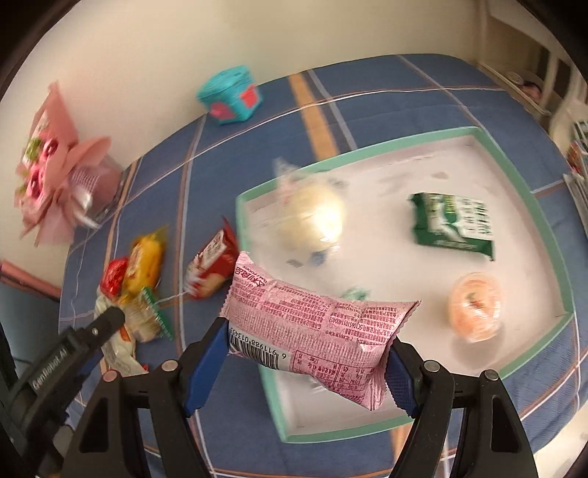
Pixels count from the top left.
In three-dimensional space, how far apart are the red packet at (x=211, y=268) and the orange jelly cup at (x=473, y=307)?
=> Estimated: 0.216 m.
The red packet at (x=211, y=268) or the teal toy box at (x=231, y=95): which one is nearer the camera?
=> It looks like the red packet is nearer.
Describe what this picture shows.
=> A black gripper holds a pink wrapped snack over a tray containing a few other items, on a dark striped cloth with more small packets to the left.
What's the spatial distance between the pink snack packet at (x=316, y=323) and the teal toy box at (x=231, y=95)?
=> Somewhere around 0.350 m.
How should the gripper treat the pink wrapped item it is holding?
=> Hold it gently but securely so the wrapper doesn't tear and the contents aren't crushed.
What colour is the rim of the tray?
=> Pale green
